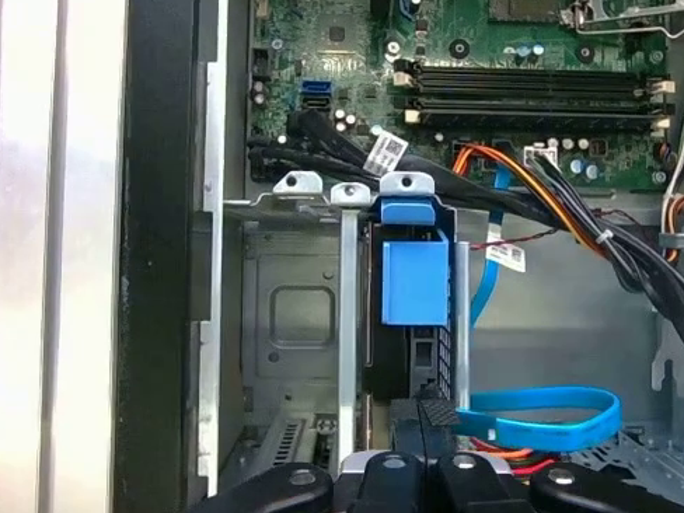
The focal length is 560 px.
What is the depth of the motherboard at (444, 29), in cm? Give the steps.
True size ~ 22.5 cm
Endpoints: (254, 29), (649, 29)
Size in pixels = 649 - 254 = 395 px
Distance = focal length * true size / size in pixels = 560 * 22.5 / 395 = 31.9 cm
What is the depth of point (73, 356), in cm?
31.9
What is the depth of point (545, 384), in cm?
33.4
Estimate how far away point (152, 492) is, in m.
0.152
